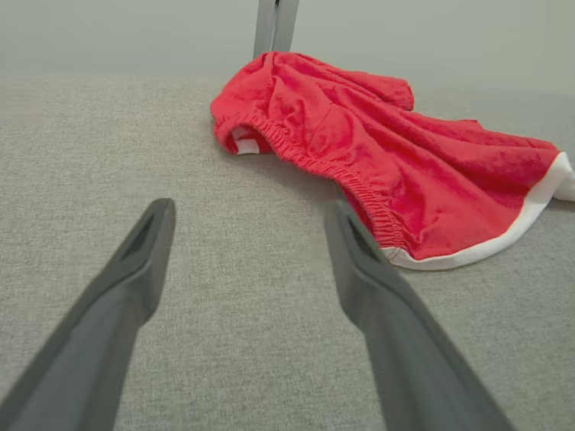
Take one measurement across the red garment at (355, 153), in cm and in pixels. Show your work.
Physical span ≈ 25.7 cm
Endpoints: (219, 95), (528, 227)
Span in pixels = √((528 - 219)² + (227 - 95)²) = 336 px
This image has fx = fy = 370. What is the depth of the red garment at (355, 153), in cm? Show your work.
Distance = focal length × physical span / span in pixels = 370 × 25.7 / 336 = 28.3 cm
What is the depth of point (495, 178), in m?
0.277
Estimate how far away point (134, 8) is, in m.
0.677
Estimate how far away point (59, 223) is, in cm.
22.8
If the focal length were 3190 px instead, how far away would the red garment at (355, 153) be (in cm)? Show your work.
Distance = focal length × physical span / span in pixels = 3190 × 25.7 / 336 = 244.0 cm
